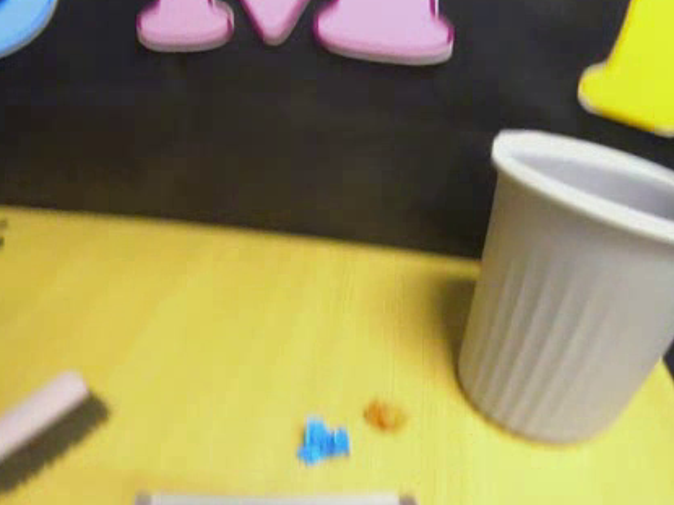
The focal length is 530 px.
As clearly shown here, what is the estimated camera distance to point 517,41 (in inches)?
19.72

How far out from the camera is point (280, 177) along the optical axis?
2.158 feet

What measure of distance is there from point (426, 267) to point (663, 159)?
1.250 feet

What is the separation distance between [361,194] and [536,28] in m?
0.32

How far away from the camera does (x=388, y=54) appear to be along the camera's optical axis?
53.5cm

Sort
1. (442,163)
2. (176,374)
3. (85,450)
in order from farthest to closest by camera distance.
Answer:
(442,163) > (176,374) > (85,450)

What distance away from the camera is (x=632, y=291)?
32.9 cm

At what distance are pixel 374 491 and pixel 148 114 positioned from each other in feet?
1.81

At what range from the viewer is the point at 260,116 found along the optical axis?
23.70 inches

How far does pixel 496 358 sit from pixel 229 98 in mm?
440

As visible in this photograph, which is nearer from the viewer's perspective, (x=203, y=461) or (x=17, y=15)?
(x=203, y=461)

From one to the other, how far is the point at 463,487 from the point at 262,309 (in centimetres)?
33.2

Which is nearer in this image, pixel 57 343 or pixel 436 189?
pixel 57 343

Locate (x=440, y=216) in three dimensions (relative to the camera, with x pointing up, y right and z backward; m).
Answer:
(0.054, 0.134, -0.660)

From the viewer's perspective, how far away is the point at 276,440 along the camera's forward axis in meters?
0.42

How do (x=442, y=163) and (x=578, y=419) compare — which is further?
(x=442, y=163)

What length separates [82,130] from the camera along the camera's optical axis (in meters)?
0.63

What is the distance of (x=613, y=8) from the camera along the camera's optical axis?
1.471 ft

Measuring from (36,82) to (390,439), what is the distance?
2.155 feet

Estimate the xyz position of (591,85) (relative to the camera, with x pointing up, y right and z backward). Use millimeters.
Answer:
(221, 288, -511)

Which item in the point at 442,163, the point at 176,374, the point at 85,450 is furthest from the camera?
the point at 442,163

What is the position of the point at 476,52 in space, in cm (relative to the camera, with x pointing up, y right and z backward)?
(25.0, 15.4, -51.8)

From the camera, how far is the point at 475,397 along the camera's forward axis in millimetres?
474
